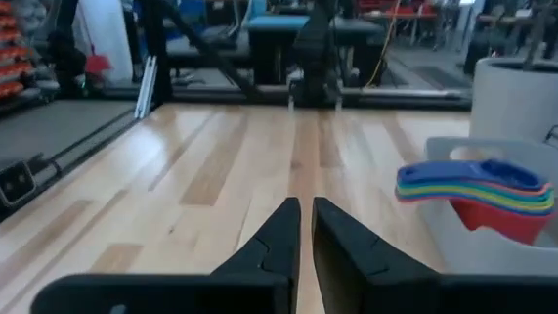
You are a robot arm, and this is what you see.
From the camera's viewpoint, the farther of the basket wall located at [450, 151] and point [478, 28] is point [478, 28].
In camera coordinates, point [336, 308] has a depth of eight centimetres.
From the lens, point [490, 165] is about thirty-two centimetres away.
